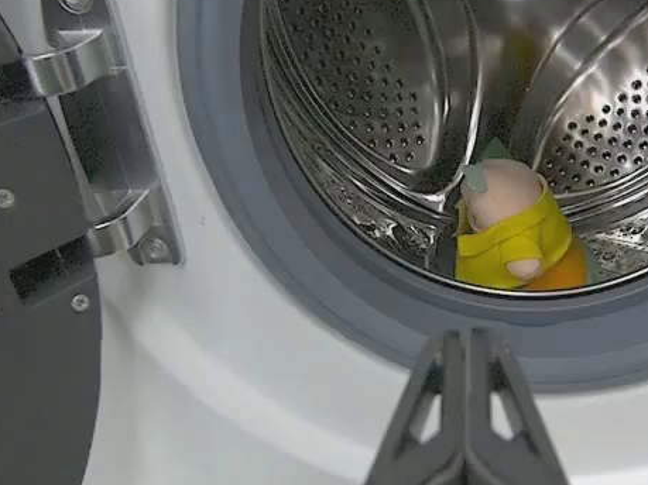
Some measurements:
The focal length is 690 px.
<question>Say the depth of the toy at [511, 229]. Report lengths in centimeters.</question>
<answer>51.7 cm, roughly.</answer>
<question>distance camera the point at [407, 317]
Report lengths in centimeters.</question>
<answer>Somewhere near 39.6 cm.</answer>
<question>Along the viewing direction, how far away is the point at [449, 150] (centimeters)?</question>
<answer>Its depth is about 72.6 cm.</answer>
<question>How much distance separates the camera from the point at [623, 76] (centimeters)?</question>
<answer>It's roughly 65.3 cm from the lens.</answer>
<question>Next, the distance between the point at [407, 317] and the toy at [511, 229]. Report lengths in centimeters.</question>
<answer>Roughly 16.3 cm.</answer>
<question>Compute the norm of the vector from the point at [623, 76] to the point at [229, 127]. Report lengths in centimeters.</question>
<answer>Straight line: 46.7 cm.</answer>
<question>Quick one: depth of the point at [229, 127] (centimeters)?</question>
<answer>Approximately 34.7 cm.</answer>
